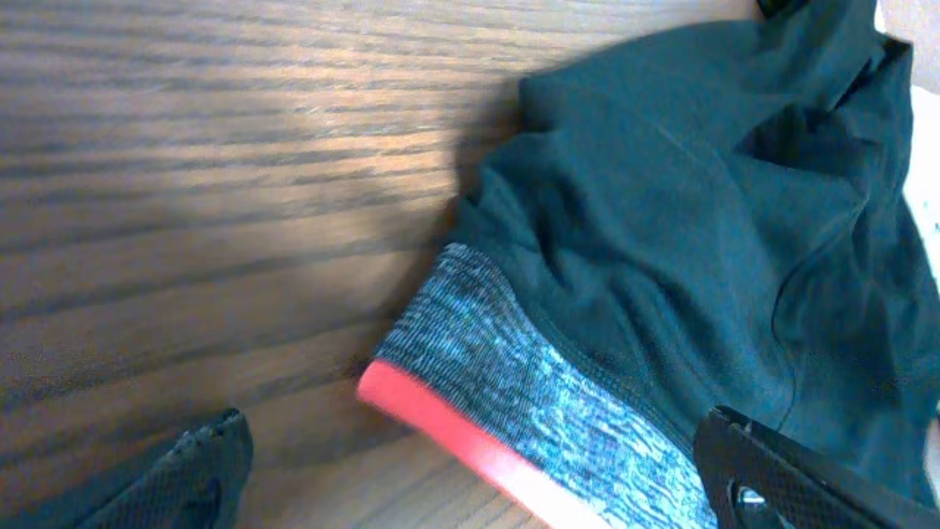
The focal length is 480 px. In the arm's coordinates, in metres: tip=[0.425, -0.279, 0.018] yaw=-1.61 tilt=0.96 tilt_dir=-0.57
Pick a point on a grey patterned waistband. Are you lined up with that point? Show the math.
Grey patterned waistband: at (464, 340)
Spot straight below the gripper: (398, 431)
Error right in the image ≈ 0.013 m
Error up in the image ≈ 0.024 m
Image right, in the arm's axes = (cos(yaw), sin(yaw)) = (cos(-1.61), sin(-1.61)) = (-0.039, -0.999)
Image up, in the arm's axes = (-sin(yaw), cos(yaw)) = (0.999, -0.039)
Move = error right × image right + error up × image up = 0.013 × (-0.039, -0.999) + 0.024 × (0.999, -0.039) = (0.023, -0.014) m
Goal = tip + move = (0.425, -0.279) + (0.023, -0.014) = (0.448, -0.293) m
Distance to move = √(0.023² + (-0.014)²) = 0.027 m
Lined up (within 0.02 m)? 0.027 ≥ 0.02, so no
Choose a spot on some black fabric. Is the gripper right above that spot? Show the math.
Black fabric: at (686, 215)
Spot straight below the gripper: (398, 431)
Error right in the image ≈ 0.102 m
Error up in the image ≈ 0.078 m
Image right, in the arm's axes = (cos(yaw), sin(yaw)) = (cos(-1.61), sin(-1.61)) = (-0.039, -0.999)
Image up, in the arm's axes = (-sin(yaw), cos(yaw)) = (0.999, -0.039)
Move = error right × image right + error up × image up = 0.102 × (-0.039, -0.999) + 0.078 × (0.999, -0.039) = (0.074, -0.105) m
Goal = tip + move = (0.425, -0.279) + (0.074, -0.105) = (0.499, -0.384) m
Distance to move = √(0.074² + (-0.105)²) = 0.128 m
Lined up (within 0.02 m)? 0.128 ≥ 0.02, so no
